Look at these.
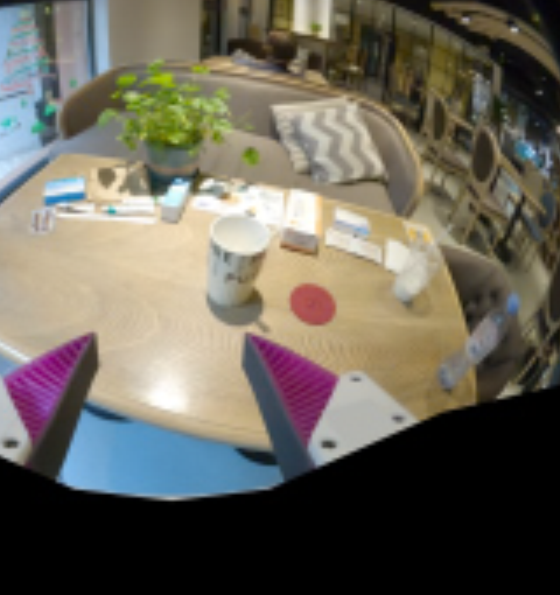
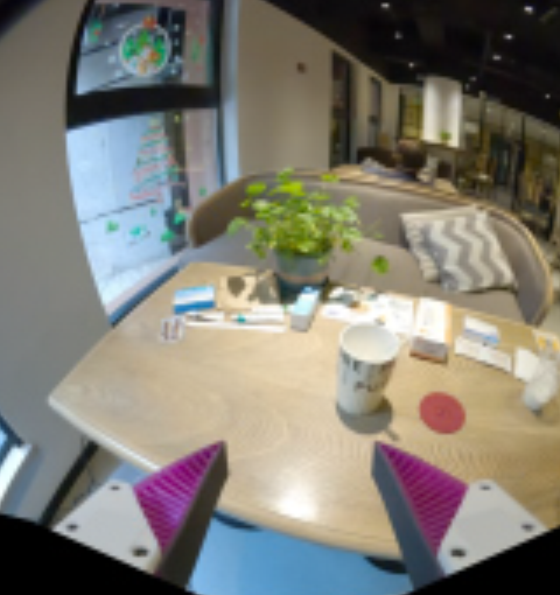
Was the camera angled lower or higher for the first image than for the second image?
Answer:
lower
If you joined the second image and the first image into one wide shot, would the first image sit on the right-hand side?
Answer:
yes
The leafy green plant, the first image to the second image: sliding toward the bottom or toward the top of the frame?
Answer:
toward the bottom
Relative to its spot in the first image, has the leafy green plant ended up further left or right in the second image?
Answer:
right
